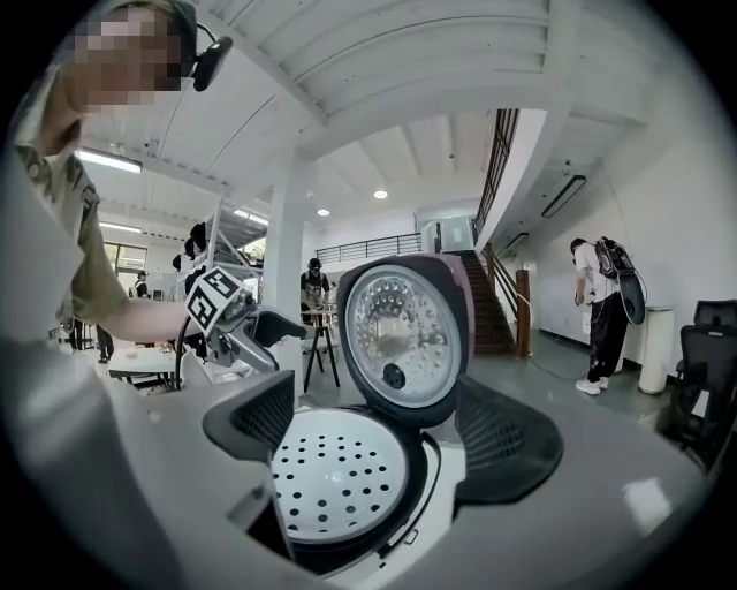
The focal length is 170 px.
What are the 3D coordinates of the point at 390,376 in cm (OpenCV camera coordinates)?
(2.8, 14.4, 27.2)

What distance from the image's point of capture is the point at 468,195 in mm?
5598

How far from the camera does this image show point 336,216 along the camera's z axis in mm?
7713

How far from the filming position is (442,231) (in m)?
6.311

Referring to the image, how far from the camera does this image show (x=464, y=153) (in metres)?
4.480

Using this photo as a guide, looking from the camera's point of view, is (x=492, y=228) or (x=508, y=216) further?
(x=492, y=228)

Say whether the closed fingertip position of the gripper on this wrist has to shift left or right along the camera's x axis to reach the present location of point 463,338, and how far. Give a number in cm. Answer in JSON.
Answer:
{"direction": "right", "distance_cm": 10.3}

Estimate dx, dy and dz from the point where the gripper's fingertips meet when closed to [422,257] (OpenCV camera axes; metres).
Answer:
(0.064, -0.092, 0.094)

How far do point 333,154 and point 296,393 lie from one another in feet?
20.468

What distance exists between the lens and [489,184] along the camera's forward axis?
3053 mm

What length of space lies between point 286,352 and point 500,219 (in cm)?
370.7

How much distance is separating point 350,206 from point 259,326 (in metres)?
8.149

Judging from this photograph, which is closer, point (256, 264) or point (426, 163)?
point (256, 264)

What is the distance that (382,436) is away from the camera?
0.743ft

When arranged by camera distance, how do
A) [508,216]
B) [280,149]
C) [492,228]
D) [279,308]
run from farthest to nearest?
1. [492,228]
2. [508,216]
3. [280,149]
4. [279,308]

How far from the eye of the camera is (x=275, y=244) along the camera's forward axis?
1.252m

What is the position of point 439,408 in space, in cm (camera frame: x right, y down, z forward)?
(8.6, 15.7, 19.5)

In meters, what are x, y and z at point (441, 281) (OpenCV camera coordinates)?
(0.075, -0.010, 0.185)

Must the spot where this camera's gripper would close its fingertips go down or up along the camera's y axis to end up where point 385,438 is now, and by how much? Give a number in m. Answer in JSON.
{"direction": "down", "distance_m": 0.178}

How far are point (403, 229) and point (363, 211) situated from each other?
2083 mm

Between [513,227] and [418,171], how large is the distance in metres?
4.357

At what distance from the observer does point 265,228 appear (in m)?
1.465

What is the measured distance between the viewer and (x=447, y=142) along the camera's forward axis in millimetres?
4151

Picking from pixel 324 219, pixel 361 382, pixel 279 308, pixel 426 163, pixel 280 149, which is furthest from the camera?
pixel 324 219

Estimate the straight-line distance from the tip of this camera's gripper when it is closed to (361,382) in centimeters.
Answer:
24.5

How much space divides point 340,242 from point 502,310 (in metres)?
6.765

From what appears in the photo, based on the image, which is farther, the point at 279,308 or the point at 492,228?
the point at 492,228
